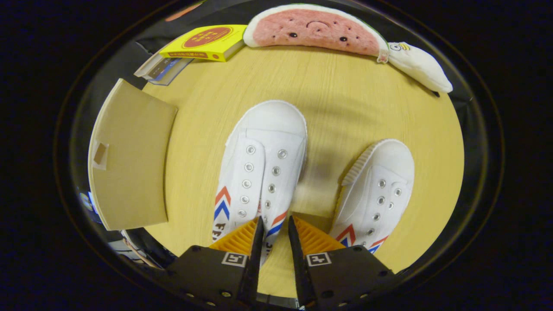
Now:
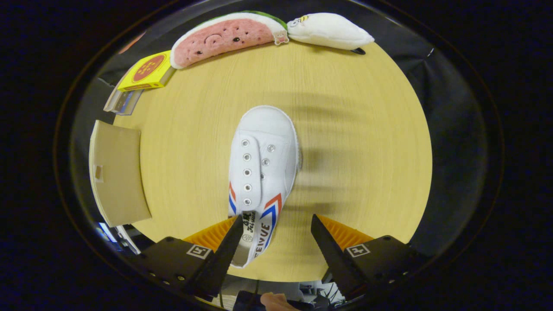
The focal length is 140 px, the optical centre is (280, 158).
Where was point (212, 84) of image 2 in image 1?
[308, 77]
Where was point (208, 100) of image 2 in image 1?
[305, 98]
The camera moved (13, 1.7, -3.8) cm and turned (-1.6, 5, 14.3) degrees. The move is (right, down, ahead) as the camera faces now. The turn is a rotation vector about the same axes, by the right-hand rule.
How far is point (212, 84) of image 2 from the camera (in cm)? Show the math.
Match in image 1: (308, 77)
Lens distortion: too large to triangulate
Depth: about 22.1 cm
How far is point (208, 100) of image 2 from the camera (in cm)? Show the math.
Match in image 1: (305, 98)
Lens distortion: too large to triangulate
Depth: about 21.7 cm
